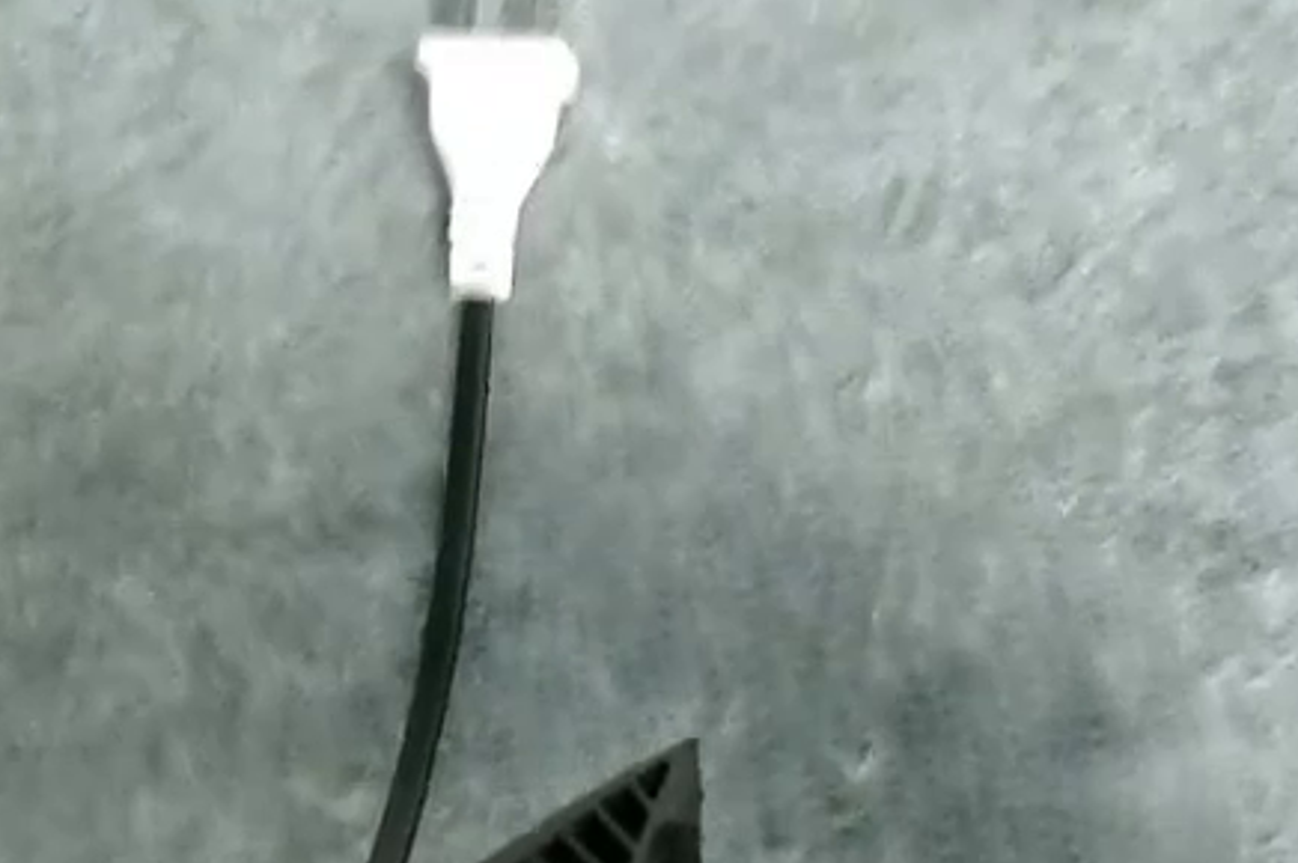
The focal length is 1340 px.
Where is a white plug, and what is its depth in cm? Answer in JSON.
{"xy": [501, 90], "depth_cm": 21.3}
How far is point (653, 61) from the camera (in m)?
0.220
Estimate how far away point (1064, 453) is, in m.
0.205
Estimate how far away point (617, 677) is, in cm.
20.7
